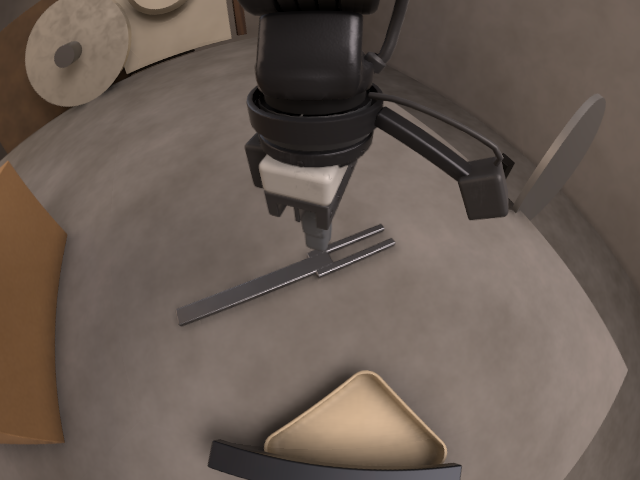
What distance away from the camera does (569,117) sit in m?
1.23

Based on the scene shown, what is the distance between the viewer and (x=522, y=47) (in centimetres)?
130.0

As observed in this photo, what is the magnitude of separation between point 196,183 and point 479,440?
540mm

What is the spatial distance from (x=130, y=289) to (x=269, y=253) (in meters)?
0.21

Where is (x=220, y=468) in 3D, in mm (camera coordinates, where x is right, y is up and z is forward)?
(-84, -192, 155)

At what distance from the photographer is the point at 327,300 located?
29.5 cm

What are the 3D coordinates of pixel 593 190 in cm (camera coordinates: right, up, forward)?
(209.7, 38.0, 124.7)

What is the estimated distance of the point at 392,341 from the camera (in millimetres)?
265

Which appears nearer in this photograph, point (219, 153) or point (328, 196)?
point (328, 196)

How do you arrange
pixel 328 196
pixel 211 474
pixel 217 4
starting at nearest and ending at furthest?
pixel 328 196 < pixel 211 474 < pixel 217 4

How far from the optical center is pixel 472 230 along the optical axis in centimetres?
35.2

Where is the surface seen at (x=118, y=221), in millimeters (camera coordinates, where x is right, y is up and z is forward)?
(-351, 32, 372)

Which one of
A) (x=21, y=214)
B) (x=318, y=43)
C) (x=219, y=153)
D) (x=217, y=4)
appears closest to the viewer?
(x=318, y=43)

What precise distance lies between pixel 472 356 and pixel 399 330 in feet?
0.31

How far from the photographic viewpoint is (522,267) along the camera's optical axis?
0.31 m

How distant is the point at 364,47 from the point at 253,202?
13.028 feet

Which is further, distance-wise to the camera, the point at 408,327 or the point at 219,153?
the point at 219,153

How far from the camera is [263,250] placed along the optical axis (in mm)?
336

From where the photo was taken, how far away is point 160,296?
0.29m

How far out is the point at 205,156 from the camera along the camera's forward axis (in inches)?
18.23

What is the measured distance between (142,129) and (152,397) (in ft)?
2.15

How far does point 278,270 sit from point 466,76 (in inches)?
108.94
